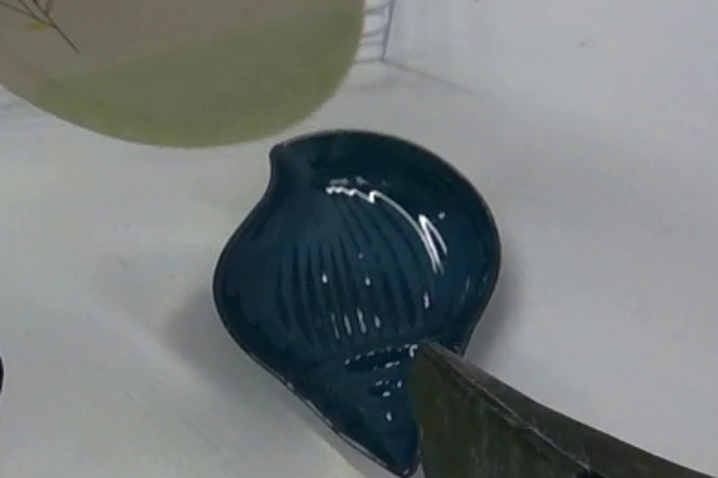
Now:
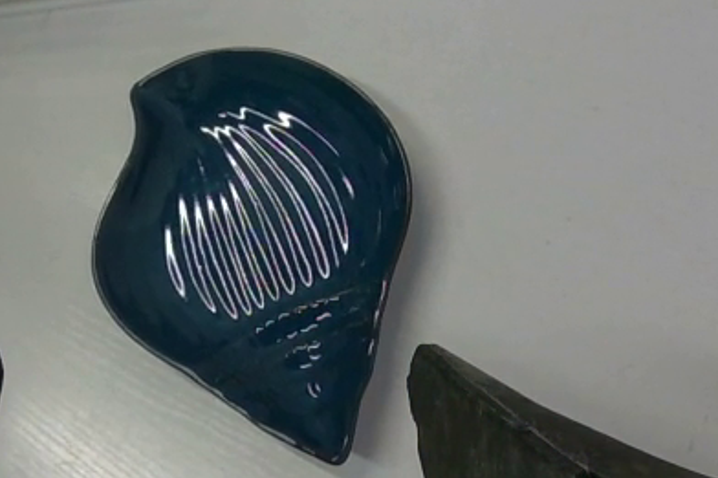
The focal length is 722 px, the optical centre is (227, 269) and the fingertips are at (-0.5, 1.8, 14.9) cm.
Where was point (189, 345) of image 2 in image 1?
[286, 360]
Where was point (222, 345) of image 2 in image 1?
[314, 366]
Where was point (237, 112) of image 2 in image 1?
[357, 183]
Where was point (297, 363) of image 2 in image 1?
[379, 391]
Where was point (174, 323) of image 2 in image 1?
[275, 341]
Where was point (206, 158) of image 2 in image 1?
[324, 214]
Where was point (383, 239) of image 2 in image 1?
[465, 304]
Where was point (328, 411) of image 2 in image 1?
[402, 434]
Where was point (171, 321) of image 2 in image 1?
[272, 339]
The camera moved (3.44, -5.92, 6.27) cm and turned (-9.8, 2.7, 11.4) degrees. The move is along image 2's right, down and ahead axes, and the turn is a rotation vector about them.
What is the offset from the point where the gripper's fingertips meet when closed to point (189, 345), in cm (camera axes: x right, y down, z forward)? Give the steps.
Match in image 1: (286, 360)
Lens distortion: small
With the camera's turn undone = (286, 360) rotated by (9.8, -2.7, -11.4) degrees = (256, 227)
Parallax in y = 227 - 345 = -118 px
Pixels from centre = 227 - 269 = -42 px
Depth = (focal length * move down - pixels from centre * move ahead) / parallax = (722 * (-5.92) - (-42) * 6.27) / (-118) = (-4274.24 - (-263.34)) / (-118) = -4010.9 / (-118) = 34.0 cm
Right of the camera = (x - centre x) * depth / focal length = (189 - 227) * 34.0 / 722 = -1.8 cm
Down from the camera = (y - centre y) * depth / focal length = (345 - 269) * 34.0 / 722 = 3.6 cm
Offset = (right, down, depth) - fingertips = (-1.8, 3.6, 34.0) - (-0.5, 1.8, 14.9) = (-1.3, 1.8, 19.1) cm
Between the fingers? no
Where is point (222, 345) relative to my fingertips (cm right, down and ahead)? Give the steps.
Match in image 1: (314, 366)
Lens distortion: small
With the camera's turn undone = (314, 366) rotated by (9.8, -2.7, -11.4) degrees = (284, 227)
Parallax in y = 227 - 345 = -118 px
Pixels from centre = 227 - 269 = -42 px
Depth = (focal length * move down - pixels from centre * move ahead) / parallax = (722 * (-5.92) - (-42) * 6.27) / (-118) = (-4274.24 - (-263.34)) / (-118) = -4010.9 / (-118) = 34.0 cm
Right of the camera = (x - centre x) * depth / focal length = (222 - 227) * 34.0 / 722 = -0.2 cm
Down from the camera = (y - centre y) * depth / focal length = (345 - 269) * 34.0 / 722 = 3.6 cm
Offset = (right, down, depth) - fingertips = (-0.2, 3.6, 34.0) - (-0.5, 1.8, 14.9) = (0.3, 1.8, 19.1) cm
Between the fingers? no
